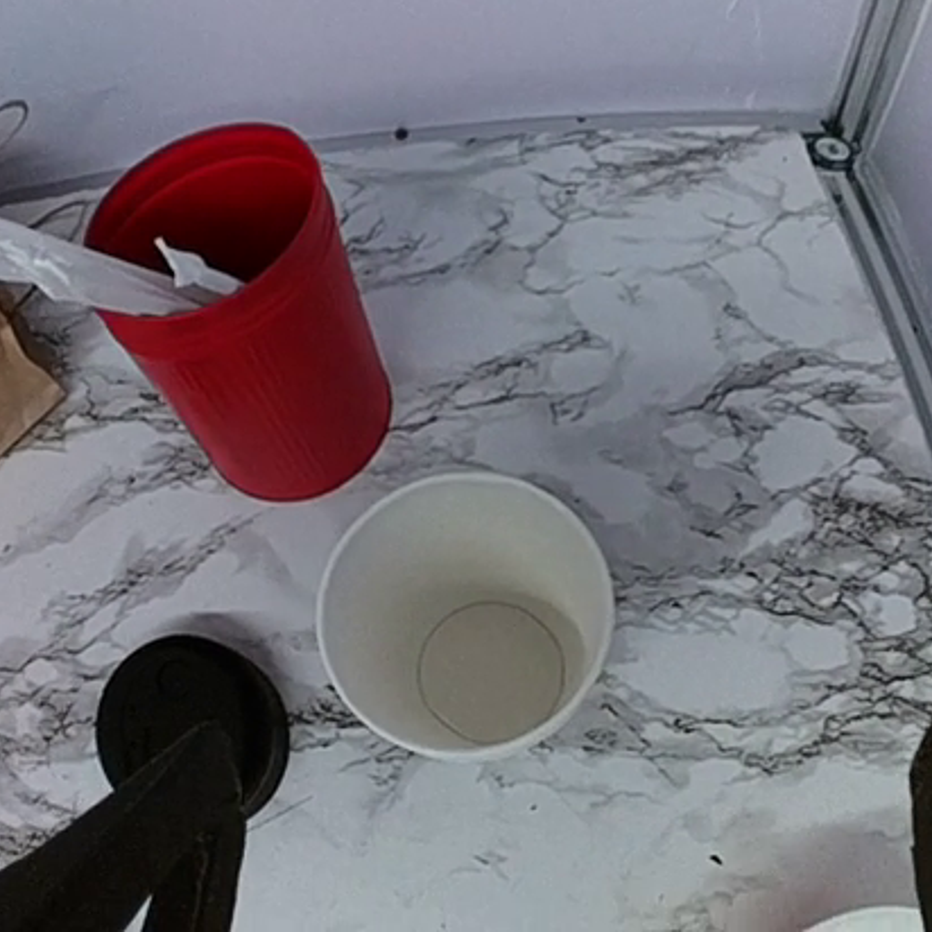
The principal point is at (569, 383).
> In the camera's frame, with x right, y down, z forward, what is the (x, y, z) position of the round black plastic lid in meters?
(-0.166, 0.129, 0.293)
